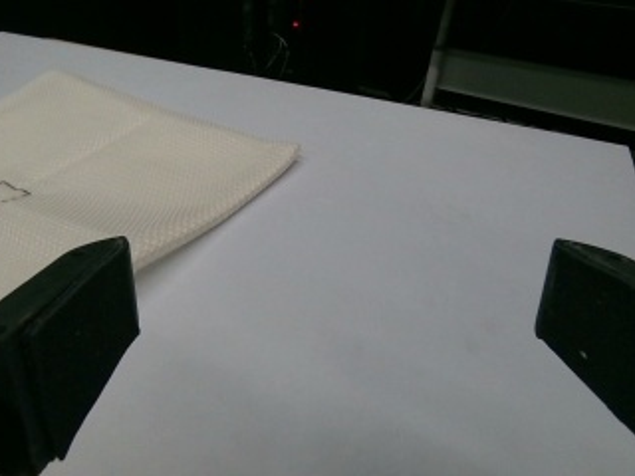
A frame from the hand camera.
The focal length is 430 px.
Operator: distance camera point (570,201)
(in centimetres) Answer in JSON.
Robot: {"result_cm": 31.7}
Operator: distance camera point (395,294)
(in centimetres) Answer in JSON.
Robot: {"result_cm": 23.9}
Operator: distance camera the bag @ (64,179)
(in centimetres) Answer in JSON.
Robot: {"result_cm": 30.4}
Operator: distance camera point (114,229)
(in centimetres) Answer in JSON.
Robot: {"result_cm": 25.6}
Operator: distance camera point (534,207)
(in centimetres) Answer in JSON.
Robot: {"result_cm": 30.9}
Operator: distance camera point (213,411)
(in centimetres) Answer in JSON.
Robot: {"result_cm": 18.1}
